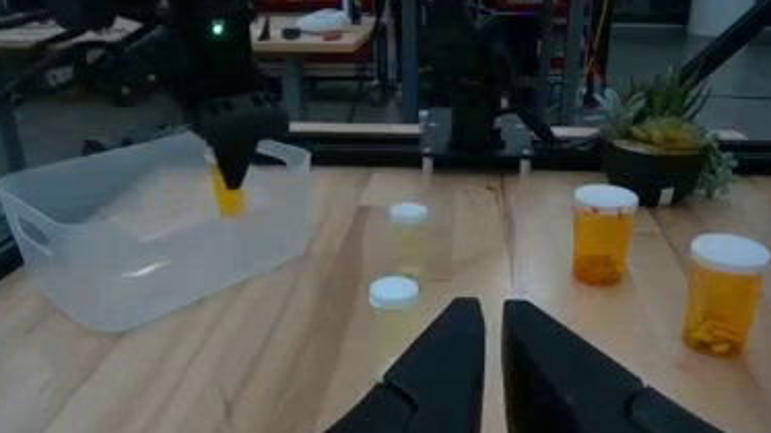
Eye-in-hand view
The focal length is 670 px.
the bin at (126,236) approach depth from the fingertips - 30.1 centimetres
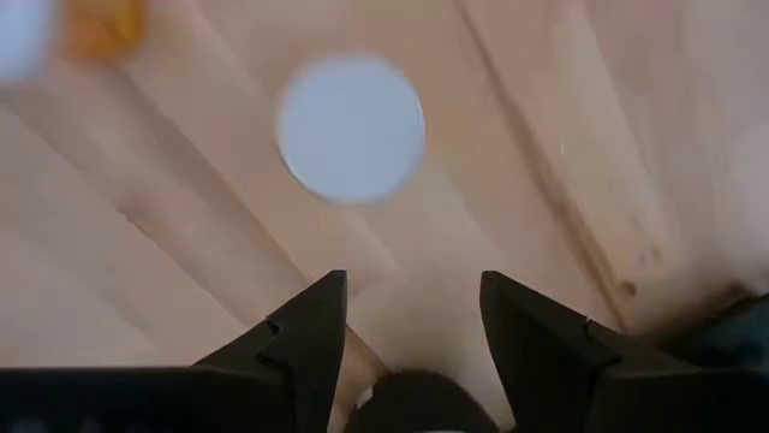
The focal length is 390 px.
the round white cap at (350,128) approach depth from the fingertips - 2.4 centimetres
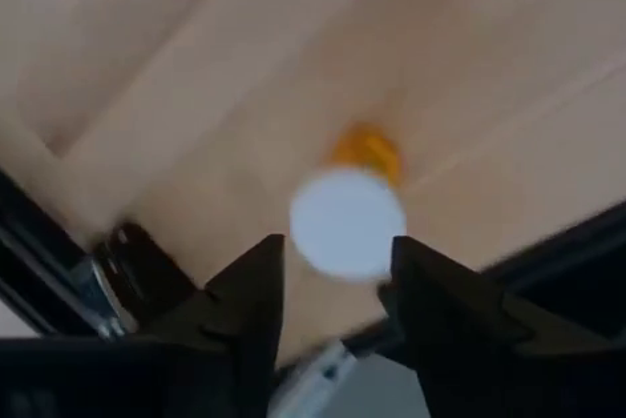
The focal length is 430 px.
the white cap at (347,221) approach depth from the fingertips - 6.4 centimetres
